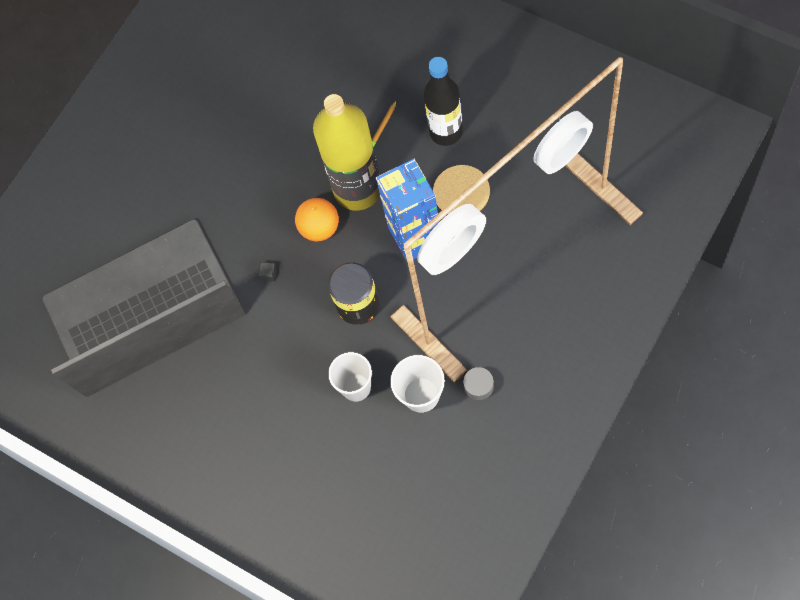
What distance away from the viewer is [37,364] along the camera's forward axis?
2254 mm

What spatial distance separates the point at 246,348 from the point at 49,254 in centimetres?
40.9

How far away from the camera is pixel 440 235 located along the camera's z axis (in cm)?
181.3

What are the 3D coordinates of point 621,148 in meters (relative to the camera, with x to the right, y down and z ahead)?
(0.390, -0.267, 2.295)

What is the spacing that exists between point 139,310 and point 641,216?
0.88 m

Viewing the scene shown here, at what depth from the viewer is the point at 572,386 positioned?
7.071 ft

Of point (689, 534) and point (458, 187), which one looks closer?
point (458, 187)

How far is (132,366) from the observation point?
2195mm

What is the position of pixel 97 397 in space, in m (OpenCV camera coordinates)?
(-0.516, 0.166, 2.223)

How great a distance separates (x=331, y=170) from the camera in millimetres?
2167

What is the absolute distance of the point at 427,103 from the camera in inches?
86.86

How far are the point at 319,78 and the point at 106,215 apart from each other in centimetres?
46.0

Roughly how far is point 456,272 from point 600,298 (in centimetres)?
24.9

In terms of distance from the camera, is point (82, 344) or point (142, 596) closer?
point (82, 344)

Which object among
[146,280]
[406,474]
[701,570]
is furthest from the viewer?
[701,570]

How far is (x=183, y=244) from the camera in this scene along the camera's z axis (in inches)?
90.33

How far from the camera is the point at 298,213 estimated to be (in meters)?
2.24
